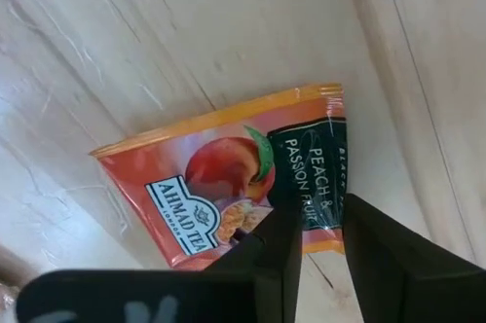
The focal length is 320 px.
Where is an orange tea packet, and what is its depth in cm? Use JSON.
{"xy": [205, 172], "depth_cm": 9.7}
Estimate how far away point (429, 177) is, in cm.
10.6
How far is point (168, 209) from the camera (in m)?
0.10
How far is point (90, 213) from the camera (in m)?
0.12
